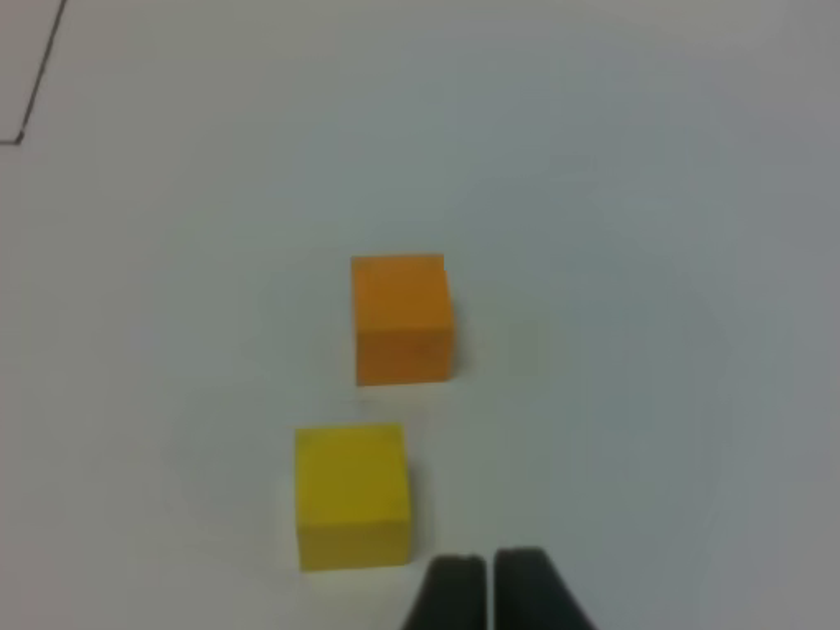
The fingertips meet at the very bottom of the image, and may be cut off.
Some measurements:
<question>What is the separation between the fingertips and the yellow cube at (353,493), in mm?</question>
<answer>Estimated at 241mm.</answer>
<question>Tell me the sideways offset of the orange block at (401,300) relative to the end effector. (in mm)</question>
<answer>From here, 13mm left.</answer>
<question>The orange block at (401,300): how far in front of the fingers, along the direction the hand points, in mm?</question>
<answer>About 292mm, forward only.</answer>
